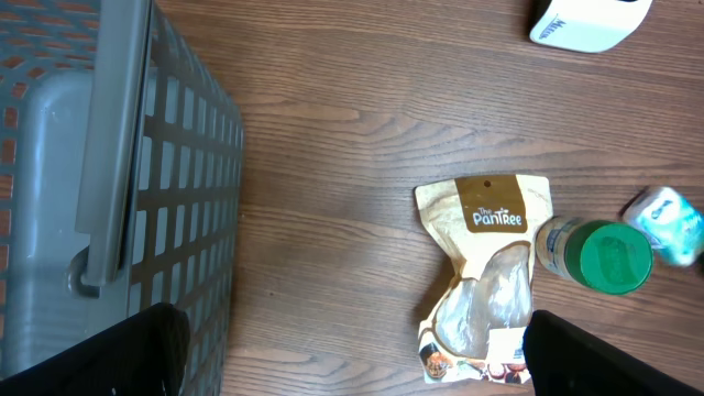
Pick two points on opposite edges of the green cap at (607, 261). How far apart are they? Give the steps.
Actual size ~ 6.3 cm
Opposite edges: (598, 289), (620, 223)
Size in pixels = sqrt((620 - 598)**2 + (289 - 223)**2) = 70 px
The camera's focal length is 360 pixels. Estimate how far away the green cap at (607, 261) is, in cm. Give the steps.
Depth = focal length * actual size / size in pixels = 360 * 6.3 / 70 = 32.4 cm
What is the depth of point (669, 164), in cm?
40.2
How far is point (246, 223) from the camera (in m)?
0.41
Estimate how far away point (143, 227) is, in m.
0.15
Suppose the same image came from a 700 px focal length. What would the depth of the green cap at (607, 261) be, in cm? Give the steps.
Depth = focal length * actual size / size in pixels = 700 * 6.3 / 70 = 63.0 cm
